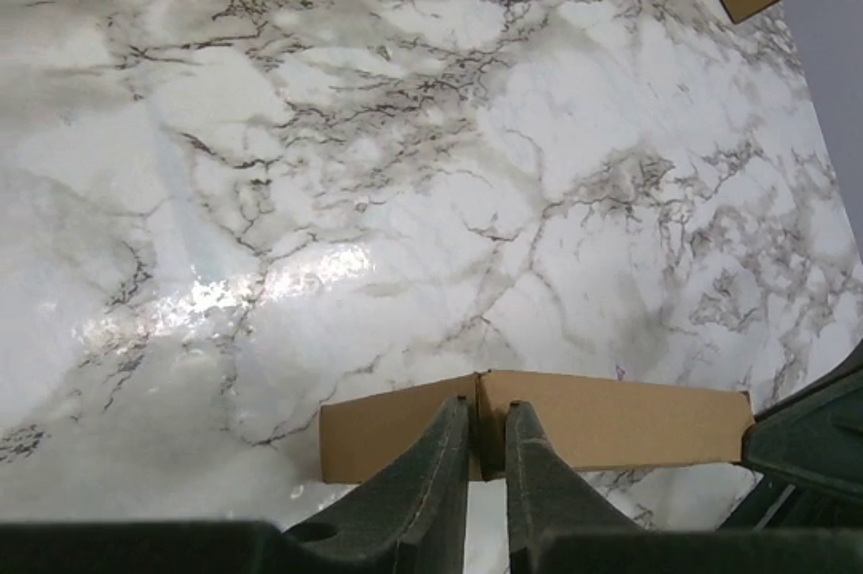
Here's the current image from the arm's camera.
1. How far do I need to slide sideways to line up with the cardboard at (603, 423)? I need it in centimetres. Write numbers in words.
Right by three centimetres
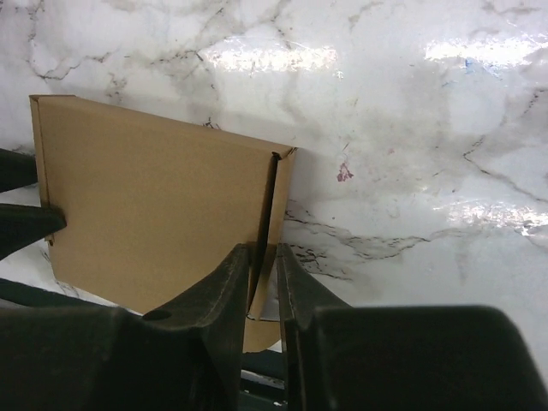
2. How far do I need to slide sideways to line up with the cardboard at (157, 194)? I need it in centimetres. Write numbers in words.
Left by five centimetres
